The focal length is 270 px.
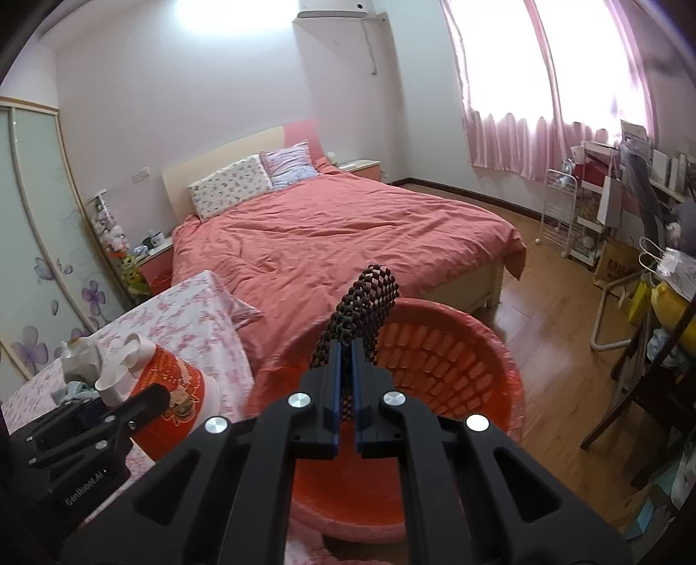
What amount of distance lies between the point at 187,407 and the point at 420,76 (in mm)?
3171

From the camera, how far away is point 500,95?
1537 mm

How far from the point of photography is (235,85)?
5.911ft

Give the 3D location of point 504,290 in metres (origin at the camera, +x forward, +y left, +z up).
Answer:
(1.304, -0.881, -0.038)

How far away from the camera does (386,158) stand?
2.895m

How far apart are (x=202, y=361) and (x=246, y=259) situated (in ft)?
2.980

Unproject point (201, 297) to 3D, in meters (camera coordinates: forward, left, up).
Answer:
(0.437, 0.264, -0.025)

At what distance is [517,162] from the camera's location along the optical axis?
5.742 ft

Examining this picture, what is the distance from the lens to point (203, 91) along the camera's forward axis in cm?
168.8

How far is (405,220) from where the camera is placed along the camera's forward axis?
44.09 inches

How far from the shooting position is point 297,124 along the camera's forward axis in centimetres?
222.9

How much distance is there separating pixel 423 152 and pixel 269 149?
171.2cm

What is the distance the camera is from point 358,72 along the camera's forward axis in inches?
89.03

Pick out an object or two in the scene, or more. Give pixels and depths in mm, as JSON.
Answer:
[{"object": "red basket", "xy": [435, 357], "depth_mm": 346}]

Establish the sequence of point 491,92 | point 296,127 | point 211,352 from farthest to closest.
point 296,127 → point 491,92 → point 211,352

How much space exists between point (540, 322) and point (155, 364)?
4.727 feet

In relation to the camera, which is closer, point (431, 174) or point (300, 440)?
point (300, 440)

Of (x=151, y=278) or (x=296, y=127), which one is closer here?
(x=151, y=278)
